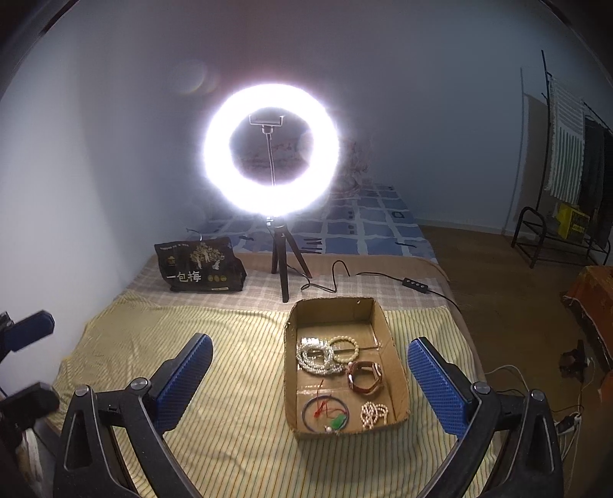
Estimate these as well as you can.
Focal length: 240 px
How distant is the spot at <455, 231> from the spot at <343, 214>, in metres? It's about 1.186 m.
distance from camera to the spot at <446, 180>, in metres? It's about 1.490 m away.
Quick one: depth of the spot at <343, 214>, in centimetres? I'd say 106.3 cm.
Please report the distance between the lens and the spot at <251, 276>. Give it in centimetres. It's about 65.0 cm away.
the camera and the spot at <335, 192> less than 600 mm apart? No.
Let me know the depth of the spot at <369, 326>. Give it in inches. Estimated at 18.2 in.
